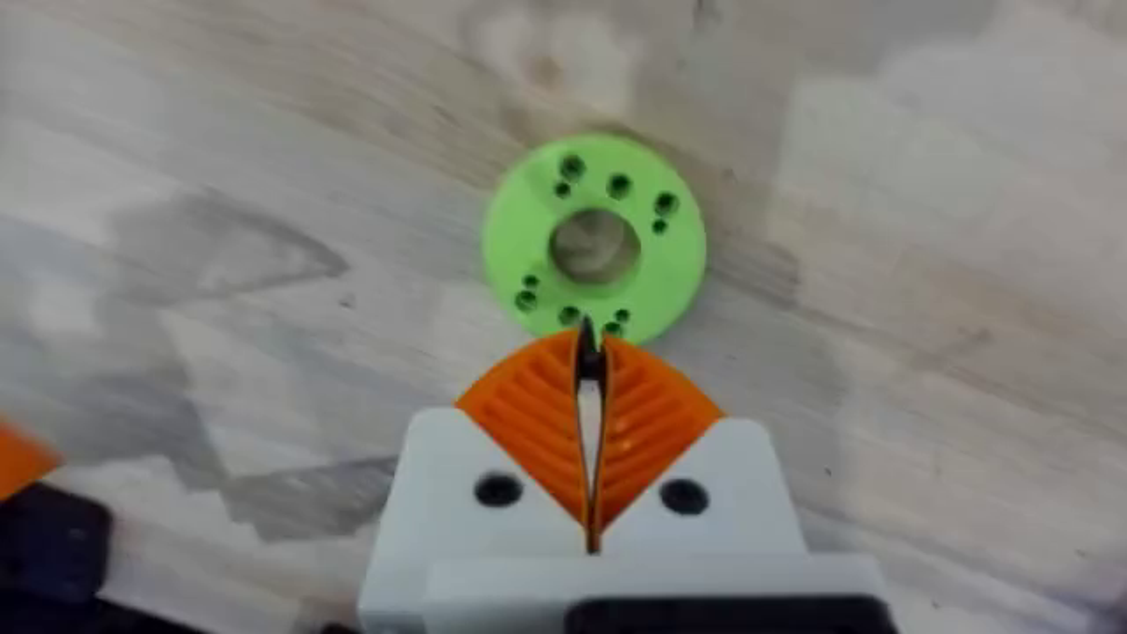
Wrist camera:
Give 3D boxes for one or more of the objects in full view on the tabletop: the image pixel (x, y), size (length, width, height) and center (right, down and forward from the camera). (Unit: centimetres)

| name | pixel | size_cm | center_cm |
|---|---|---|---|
| green plastic ring | [566, 176] | [8.7, 8.1, 1.8] | [1.3, -3.3, 26.4] |

